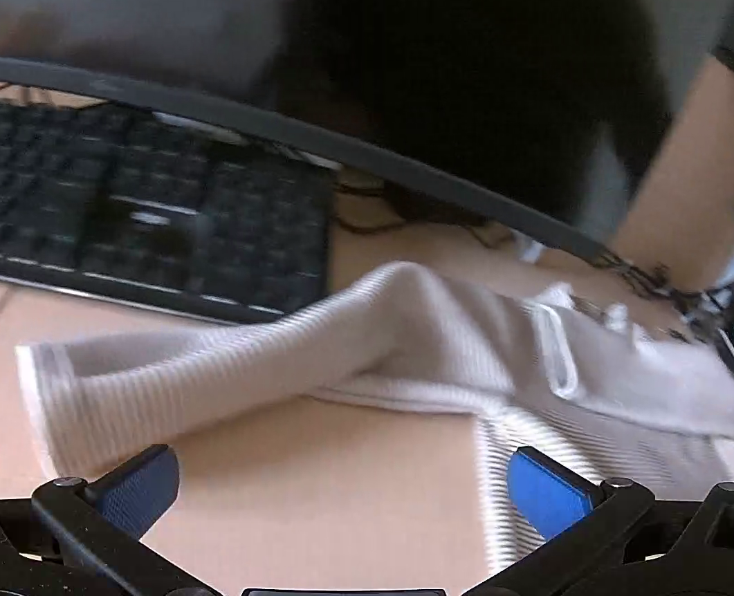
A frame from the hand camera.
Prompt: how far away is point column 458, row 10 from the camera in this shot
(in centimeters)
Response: Roughly 24.8 cm.

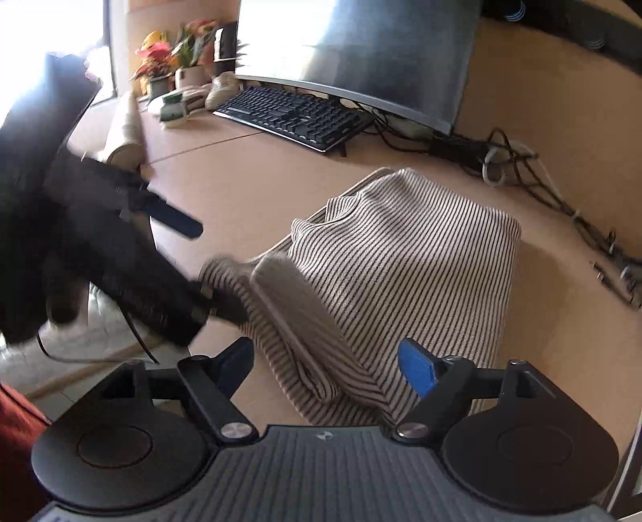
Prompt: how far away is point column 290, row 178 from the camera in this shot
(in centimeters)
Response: Roughly 40.8 cm.

